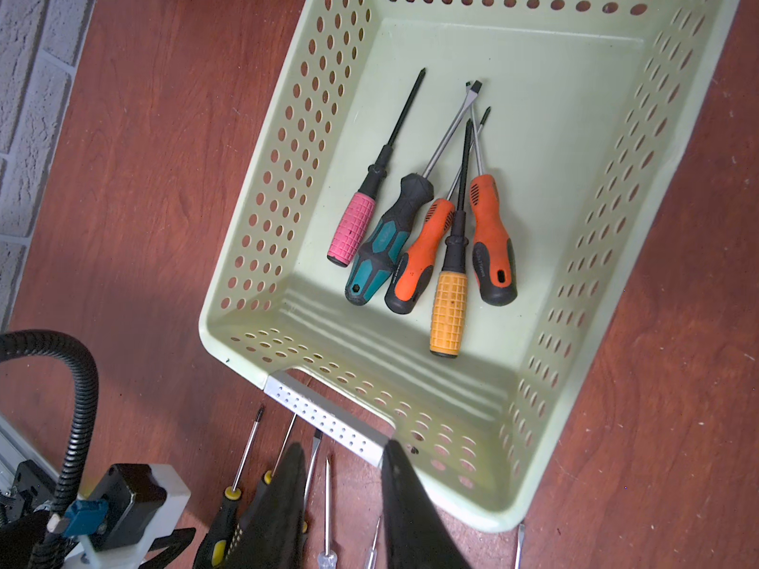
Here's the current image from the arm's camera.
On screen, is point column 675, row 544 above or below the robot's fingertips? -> below
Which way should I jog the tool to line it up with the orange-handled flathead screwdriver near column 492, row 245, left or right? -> right
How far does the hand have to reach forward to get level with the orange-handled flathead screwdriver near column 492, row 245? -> 135 mm
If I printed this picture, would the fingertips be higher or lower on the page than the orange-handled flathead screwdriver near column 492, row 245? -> lower
